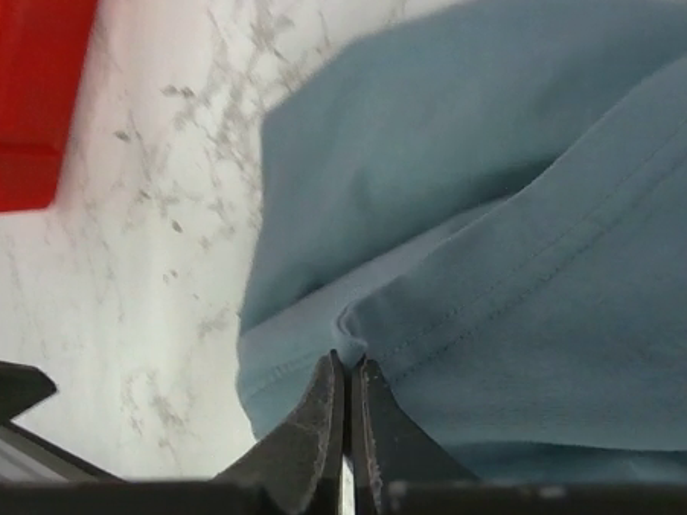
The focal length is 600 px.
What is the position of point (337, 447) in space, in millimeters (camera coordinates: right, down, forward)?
(-1, 29, 89)

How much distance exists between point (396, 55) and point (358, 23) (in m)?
0.072

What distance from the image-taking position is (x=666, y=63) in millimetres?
191

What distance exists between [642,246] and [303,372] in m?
0.178

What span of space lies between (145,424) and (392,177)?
325 millimetres

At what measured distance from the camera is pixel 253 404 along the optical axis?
12.30 inches

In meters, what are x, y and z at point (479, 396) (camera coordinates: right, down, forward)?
(0.037, 0.038, 0.160)

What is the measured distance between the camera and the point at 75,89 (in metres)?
0.475

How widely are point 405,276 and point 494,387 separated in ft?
0.129

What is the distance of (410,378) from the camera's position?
0.160m

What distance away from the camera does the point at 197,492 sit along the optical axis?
0.033m

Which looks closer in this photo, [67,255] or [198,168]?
[198,168]

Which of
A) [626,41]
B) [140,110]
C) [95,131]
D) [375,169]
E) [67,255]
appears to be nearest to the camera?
[626,41]

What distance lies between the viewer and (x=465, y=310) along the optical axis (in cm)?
15.4

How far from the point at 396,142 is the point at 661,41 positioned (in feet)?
0.329

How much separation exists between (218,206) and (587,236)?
0.283 m

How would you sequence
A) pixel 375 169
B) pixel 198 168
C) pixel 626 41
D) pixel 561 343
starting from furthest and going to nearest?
1. pixel 198 168
2. pixel 375 169
3. pixel 626 41
4. pixel 561 343

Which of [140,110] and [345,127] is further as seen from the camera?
[140,110]

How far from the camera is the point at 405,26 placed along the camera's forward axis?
0.830 ft

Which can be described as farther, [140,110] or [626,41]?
[140,110]

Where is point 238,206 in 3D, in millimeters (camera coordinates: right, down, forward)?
(-66, -32, 379)

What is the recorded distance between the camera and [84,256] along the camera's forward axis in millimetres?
499

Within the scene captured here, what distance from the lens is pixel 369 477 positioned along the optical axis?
0.076 metres
